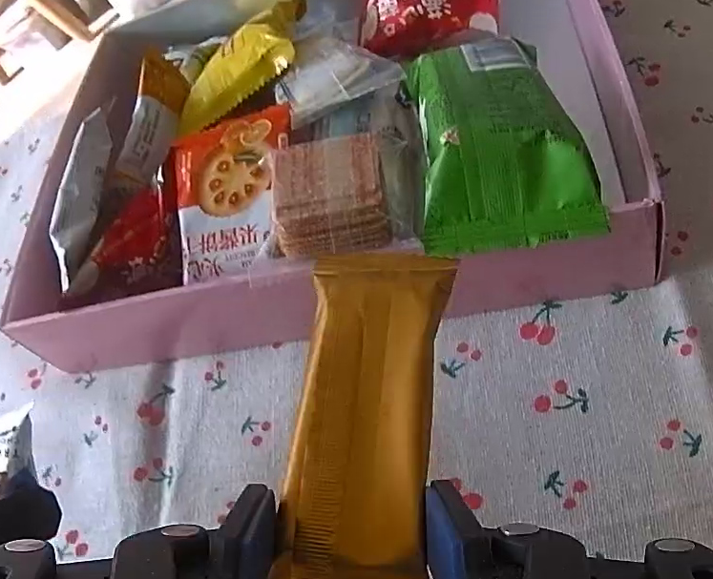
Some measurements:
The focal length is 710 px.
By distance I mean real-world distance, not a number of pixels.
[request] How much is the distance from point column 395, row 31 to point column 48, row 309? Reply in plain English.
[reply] 19.7 cm or so.
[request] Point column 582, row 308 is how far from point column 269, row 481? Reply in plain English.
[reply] About 12.2 cm apart.
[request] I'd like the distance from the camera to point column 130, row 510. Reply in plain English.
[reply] Estimated at 24.8 cm.
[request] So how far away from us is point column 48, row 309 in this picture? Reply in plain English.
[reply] The camera is 28.8 cm from point column 48, row 309.
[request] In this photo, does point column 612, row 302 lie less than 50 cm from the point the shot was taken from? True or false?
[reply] True.
